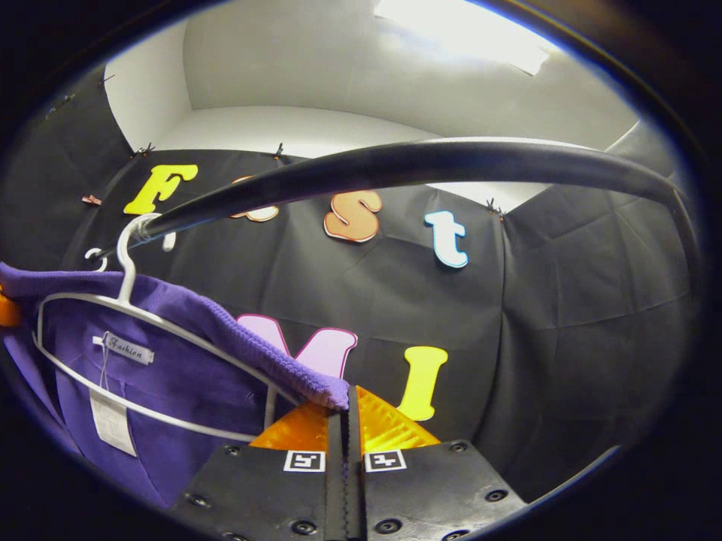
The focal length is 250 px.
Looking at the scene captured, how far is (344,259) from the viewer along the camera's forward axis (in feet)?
2.526

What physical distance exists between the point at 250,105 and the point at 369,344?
2.323 metres

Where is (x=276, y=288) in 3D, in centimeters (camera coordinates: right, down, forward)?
(-24.9, 5.9, 67.6)

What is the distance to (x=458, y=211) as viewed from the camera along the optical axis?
101.3cm

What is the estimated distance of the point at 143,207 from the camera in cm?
62.2

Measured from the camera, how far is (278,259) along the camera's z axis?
2.331ft

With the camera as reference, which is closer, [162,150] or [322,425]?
[322,425]

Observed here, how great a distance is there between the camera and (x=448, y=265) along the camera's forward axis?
2.861 ft

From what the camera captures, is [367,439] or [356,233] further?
[356,233]

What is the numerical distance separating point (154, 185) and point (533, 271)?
64.50 inches

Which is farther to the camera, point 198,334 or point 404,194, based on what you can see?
point 404,194

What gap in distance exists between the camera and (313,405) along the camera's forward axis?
0.105m

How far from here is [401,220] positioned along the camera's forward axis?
2.927 ft

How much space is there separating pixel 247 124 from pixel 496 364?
227.9 cm

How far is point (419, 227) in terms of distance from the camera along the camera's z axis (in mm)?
905

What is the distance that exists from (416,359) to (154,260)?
0.941 meters

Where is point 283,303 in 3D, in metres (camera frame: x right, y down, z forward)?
(-0.223, 0.108, 0.666)

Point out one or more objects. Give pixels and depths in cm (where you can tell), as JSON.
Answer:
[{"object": "rail", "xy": [385, 169], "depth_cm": 7.1}, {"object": "hanger", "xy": [125, 306]}]
